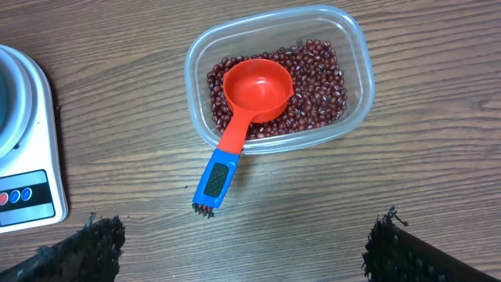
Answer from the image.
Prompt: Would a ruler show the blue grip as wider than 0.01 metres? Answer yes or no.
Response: Yes

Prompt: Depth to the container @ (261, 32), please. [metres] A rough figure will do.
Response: 0.23

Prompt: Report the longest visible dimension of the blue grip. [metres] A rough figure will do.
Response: 0.04

